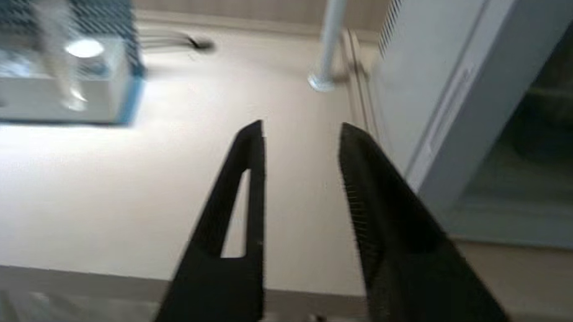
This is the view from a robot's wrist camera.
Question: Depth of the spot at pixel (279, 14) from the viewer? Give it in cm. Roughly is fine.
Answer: 101cm

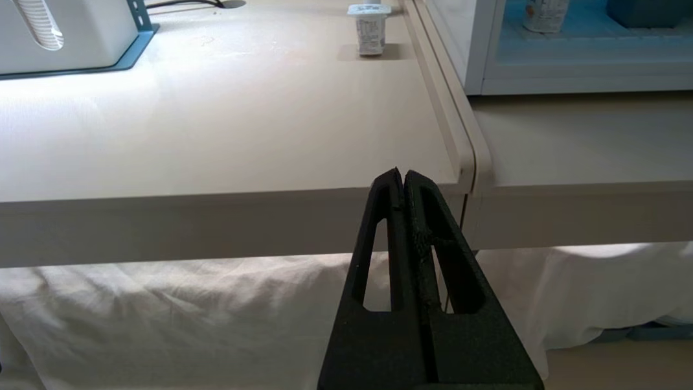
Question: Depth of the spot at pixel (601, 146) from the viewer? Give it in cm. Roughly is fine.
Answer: 44cm

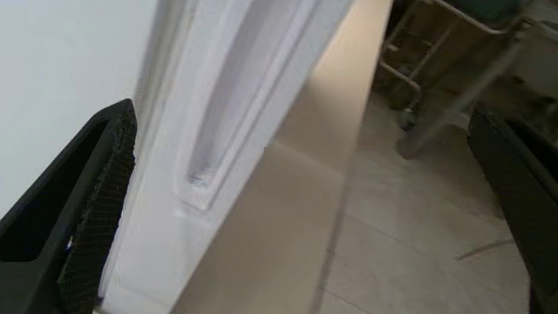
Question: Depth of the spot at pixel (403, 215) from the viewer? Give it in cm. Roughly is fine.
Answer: 198cm

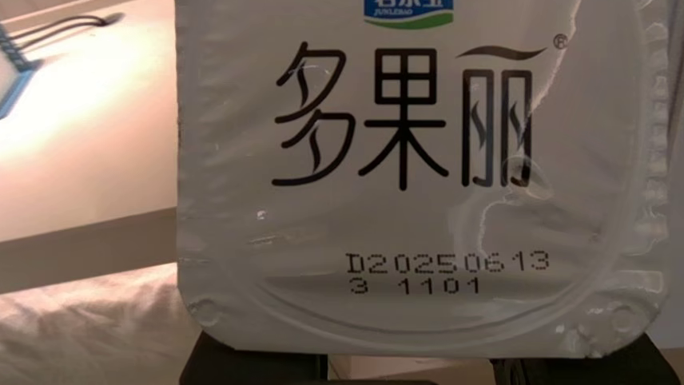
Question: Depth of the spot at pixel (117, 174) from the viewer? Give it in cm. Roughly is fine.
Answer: 66cm

